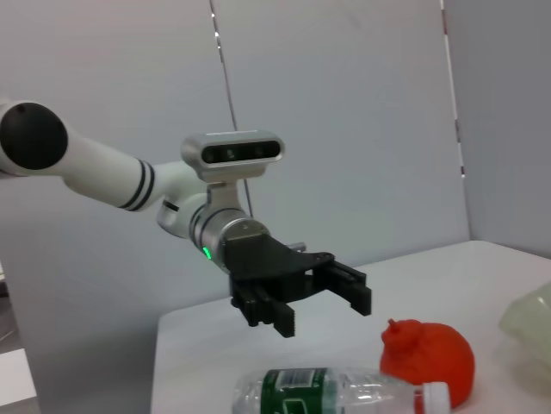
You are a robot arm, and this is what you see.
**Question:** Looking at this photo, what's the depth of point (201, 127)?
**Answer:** Roughly 84.6cm from the viewpoint.

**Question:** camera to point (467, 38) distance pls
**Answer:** Roughly 87.4cm.

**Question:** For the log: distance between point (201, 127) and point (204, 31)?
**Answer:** I get 14.8cm.

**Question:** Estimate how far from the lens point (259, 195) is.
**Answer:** The camera is 88.9cm from point (259, 195).

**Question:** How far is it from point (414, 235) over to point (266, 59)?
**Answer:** Roughly 41.5cm in a straight line.

